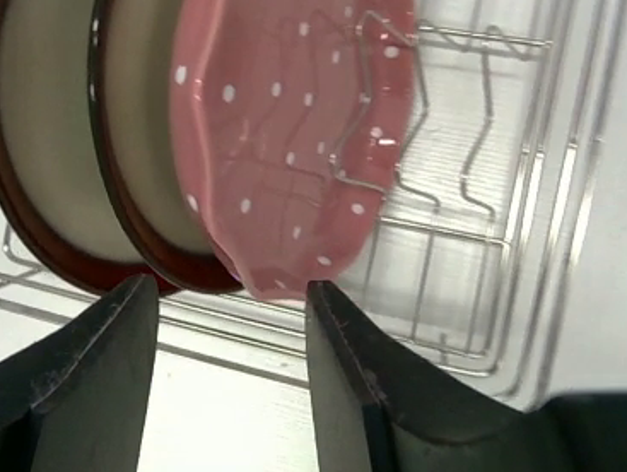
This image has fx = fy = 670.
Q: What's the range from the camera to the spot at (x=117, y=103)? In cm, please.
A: Depth: 24.0 centimeters.
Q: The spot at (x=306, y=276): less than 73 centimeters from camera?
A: Yes
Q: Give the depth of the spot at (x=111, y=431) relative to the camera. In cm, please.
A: I'd estimate 10.7 centimeters.
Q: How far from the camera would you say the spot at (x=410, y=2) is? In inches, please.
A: The camera is 14.2 inches from the spot at (x=410, y=2).
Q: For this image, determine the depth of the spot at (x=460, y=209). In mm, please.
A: Roughly 394 millimeters from the viewpoint.
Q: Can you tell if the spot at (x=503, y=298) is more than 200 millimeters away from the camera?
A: Yes
